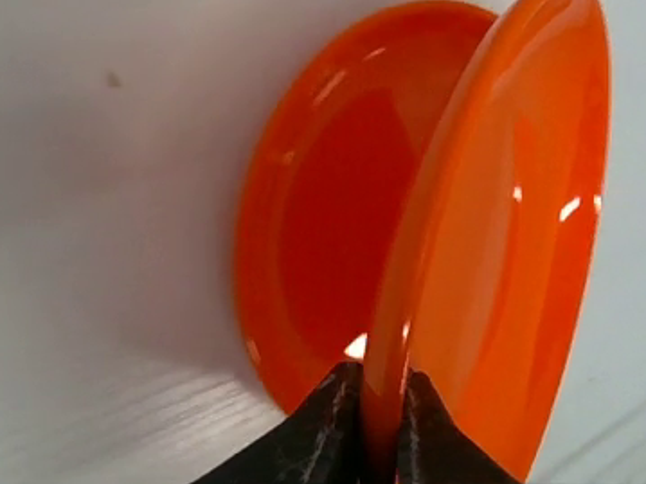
Which of the orange plate at pixel (506,224) and the table at pixel (49,44) is at the front, depth-wise? Answer in JSON.

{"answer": "table"}

How far is the spot at pixel (297,159) from where the picture was taken in inches? A rough figure will do. Answer in JSON.

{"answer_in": 8}

What's the depth to the spot at pixel (152,267) in inches? A rough figure will do. Answer in JSON.

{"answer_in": 8}

Under 5.7 inches from the camera, the spot at pixel (420,150)? Answer in JSON.

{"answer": false}

How far into the scene is the spot at pixel (364,295), counting from the camera in inches? A rough figure will do. Answer in JSON.

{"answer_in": 9}

how far apart the orange plate at pixel (506,224) and the spot at pixel (605,249)
[inches] A rough figure will do. Answer in JSON.

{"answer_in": 5}

